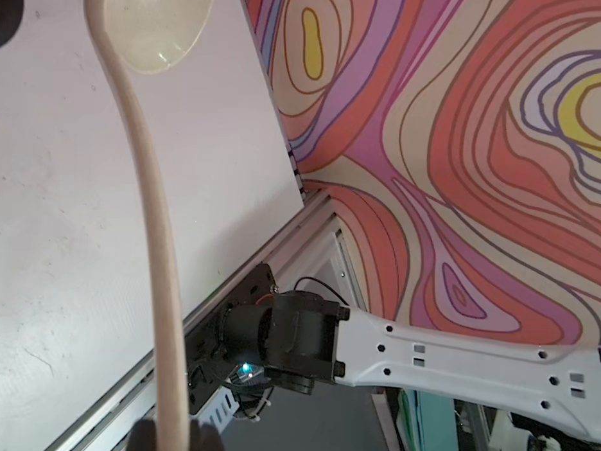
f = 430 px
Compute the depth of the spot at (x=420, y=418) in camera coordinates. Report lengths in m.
I'd say 0.870 meters.

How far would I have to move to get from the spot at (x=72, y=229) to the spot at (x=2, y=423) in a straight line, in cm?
Around 15.8 centimeters, point to point.

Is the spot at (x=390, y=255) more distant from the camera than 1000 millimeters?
No.

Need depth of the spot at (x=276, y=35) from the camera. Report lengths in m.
Roughly 0.676 meters.

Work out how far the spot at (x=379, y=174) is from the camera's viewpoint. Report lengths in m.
The camera is 0.704 meters from the spot at (x=379, y=174).

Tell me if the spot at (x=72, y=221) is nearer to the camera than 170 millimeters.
No.

